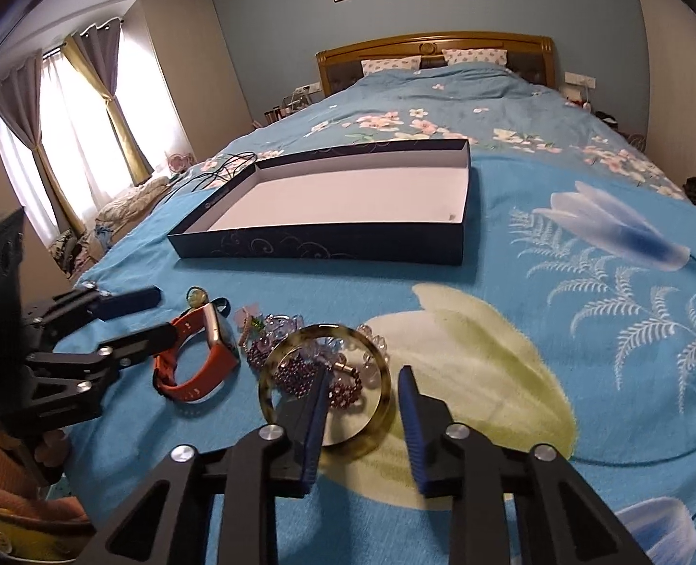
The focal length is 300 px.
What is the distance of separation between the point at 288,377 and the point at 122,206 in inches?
92.52

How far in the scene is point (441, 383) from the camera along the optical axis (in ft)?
0.414

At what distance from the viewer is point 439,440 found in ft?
0.234

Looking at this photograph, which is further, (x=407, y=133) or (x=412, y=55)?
(x=412, y=55)

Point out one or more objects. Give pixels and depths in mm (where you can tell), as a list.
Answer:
- orange watch (206, 376): 147 mm
- headboard (431, 50)
- mottled bangle (385, 387)

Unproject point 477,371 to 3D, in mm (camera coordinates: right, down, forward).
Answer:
(61, 41, 125)

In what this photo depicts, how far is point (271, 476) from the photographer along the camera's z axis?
0.060 m

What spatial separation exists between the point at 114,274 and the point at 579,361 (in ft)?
1.694

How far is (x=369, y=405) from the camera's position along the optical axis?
12.8cm

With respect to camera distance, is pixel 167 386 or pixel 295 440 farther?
pixel 167 386

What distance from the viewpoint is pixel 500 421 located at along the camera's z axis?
103 millimetres

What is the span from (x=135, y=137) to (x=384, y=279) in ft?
9.135

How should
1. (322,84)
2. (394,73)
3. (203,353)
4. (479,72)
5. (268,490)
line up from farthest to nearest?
(322,84), (394,73), (479,72), (203,353), (268,490)

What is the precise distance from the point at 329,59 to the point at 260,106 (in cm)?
92.9

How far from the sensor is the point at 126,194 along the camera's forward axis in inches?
71.83

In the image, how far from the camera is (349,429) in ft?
0.399

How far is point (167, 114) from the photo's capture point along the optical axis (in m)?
1.901

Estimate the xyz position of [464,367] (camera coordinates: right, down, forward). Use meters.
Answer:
(0.056, 0.040, 0.129)
